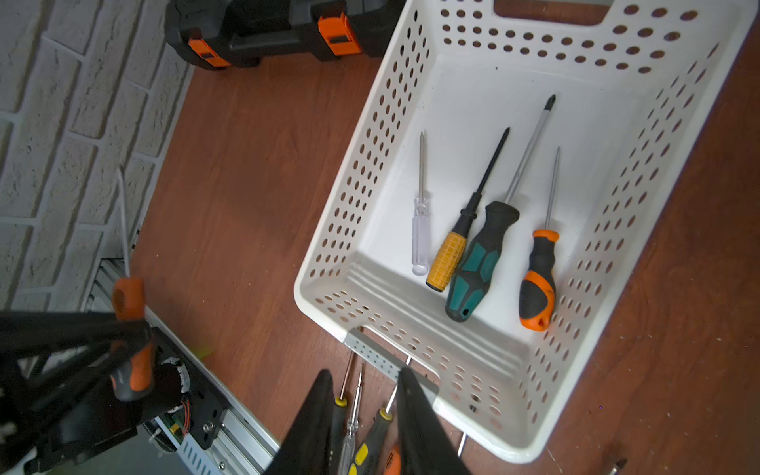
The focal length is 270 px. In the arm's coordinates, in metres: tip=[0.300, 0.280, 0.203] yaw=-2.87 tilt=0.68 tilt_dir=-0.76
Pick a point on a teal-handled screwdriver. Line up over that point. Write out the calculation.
Teal-handled screwdriver: at (471, 281)
Where the gripper would land: (436, 303)
Gap right in the picture ≈ 0.035 m
Gap up in the picture ≈ 0.024 m
Picture right, in the arm's axes = (cos(yaw), sin(yaw)) = (cos(-2.87), sin(-2.87)) = (-0.963, -0.268)
Picture up, in the arm's axes = (-sin(yaw), cos(yaw)) = (0.268, -0.963)
Move = gap right × picture right + gap up × picture up = 0.035 × (-0.963, -0.268) + 0.024 × (0.268, -0.963) = (-0.027, -0.032) m
New position = tip + move = (0.300, 0.280) + (-0.027, -0.032) = (0.273, 0.248) m
Distance to move = √((-0.027)² + (-0.032)²) = 0.042 m
Lined up to begin with (within 0.02 m)? 0.042 ≥ 0.02, so no
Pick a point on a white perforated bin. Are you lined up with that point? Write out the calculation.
White perforated bin: at (468, 80)
Where the gripper would land: (436, 303)
Gap right in the picture ≈ 0.040 m
Gap up in the picture ≈ 0.218 m
Picture right, in the arm's axes = (cos(yaw), sin(yaw)) = (cos(-2.87), sin(-2.87)) = (-0.963, -0.268)
Picture up, in the arm's axes = (-sin(yaw), cos(yaw)) = (0.268, -0.963)
Move = gap right × picture right + gap up × picture up = 0.040 × (-0.963, -0.268) + 0.218 × (0.268, -0.963) = (0.020, -0.221) m
New position = tip + move = (0.300, 0.280) + (0.020, -0.221) = (0.320, 0.059) m
Distance to move = √(0.020² + (-0.221)²) = 0.222 m
Lined up (within 0.02 m)? 0.222 ≥ 0.02, so no
